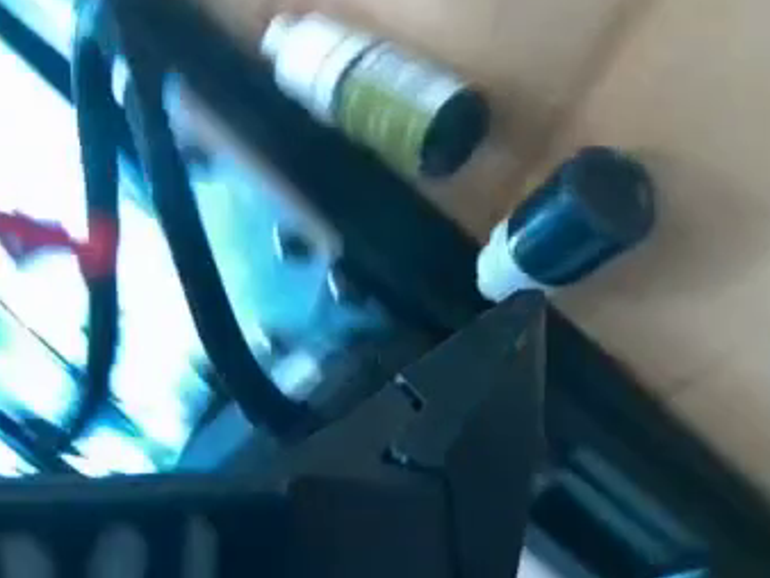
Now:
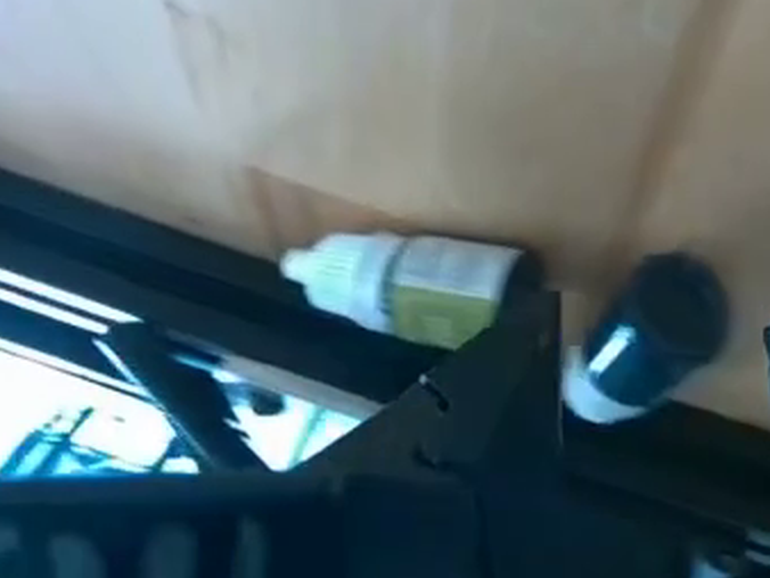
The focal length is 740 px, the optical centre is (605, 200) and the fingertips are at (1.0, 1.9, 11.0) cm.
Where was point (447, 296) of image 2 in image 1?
[394, 101]
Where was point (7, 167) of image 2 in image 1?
out of view
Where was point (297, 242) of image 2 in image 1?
[286, 11]
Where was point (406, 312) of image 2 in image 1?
[354, 102]
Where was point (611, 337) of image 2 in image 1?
[541, 212]
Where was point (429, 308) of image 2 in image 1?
[374, 105]
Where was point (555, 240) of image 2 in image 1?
[509, 86]
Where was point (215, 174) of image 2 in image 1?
out of view
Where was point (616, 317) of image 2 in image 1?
[551, 193]
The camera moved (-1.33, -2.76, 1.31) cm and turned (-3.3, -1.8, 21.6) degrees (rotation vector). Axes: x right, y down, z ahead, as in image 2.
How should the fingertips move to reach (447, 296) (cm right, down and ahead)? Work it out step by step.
Match in image 1: (394, 101)
Lens distortion: small
Without the rotation = (394, 101) rotated by (3.3, 1.8, -21.6) degrees = (388, 140)
Disparity in y = 140 - 296 = -156 px
Pixels from centre = 140 - 200 = -60 px
Depth = (focal length × move down - pixels from centre × move ahead) / disparity = (740 × (-2.76) - (-60) × 1.31) / (-156) = (-2042.4 - (-78.6)) / (-156) = -1963.8 / (-156) = 12.6 cm
Right of the camera = (x - centre x) × depth / focal length = (447 - 605) × 12.6 / 740 = -2.7 cm
Down from the camera = (y - centre y) × depth / focal length = (296 - 200) × 12.6 / 740 = 1.6 cm
Offset = (right, down, depth) - fingertips = (-2.7, 1.6, 12.6) - (1.0, 1.9, 11.0) = (-3.7, -0.3, 1.6) cm
Between the fingers? no
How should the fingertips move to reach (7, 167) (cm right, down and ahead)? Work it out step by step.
Match in image 1: out of view, so can't triangulate
Estimated depth ≈ 15.6 cm
Right of the camera ≈ -12.8 cm
Down from the camera ≈ -0.7 cm
Offset = (right, down, depth) - fingertips = (-12.8, -0.7, 15.6) - (1.0, 1.9, 11.0) = (-13.8, -2.6, 4.6) cm
Between the fingers? no
